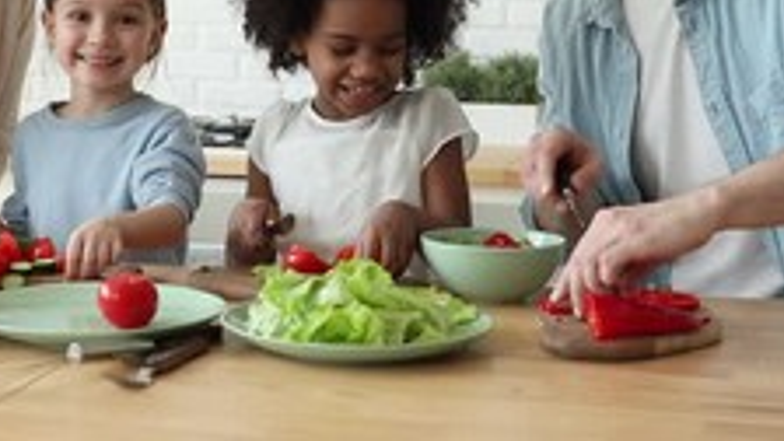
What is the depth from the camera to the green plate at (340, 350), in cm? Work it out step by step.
Edge pixels: (220, 325), (489, 332)
Actual size across the line of sight ≈ 23.1 cm
Apparent size = √((489 − 220)² + (332 − 325)²) = 269 px
Focal length ≈ 1690 px
Depth = focal length × actual size / apparent size = 1690 × 23.1 / 269 = 145.1 cm
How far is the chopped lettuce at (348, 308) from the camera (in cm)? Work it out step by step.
Edge pixels: (246, 308), (479, 308)
Actual size across the line of sight ≈ 20.5 cm
Apparent size = 479 − 246 = 233 px
Depth = focal length × actual size / apparent size = 1690 × 20.5 / 233 = 148.7 cm
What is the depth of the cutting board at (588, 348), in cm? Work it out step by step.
Edge pixels: (538, 338), (720, 340)
Actual size across the line of sight ≈ 16.0 cm
Apparent size = √((720 − 538)² + (340 − 338)²) = 182 px
Depth = focal length × actual size / apparent size = 1690 × 16.0 / 182 = 148.6 cm
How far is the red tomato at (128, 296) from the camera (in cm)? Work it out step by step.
Edge pixels: (96, 300), (159, 300)
Actual size across the line of sight ≈ 5.6 cm
Apparent size = 159 − 96 = 63 px
Depth = focal length × actual size / apparent size = 1690 × 5.6 / 63 = 150.2 cm
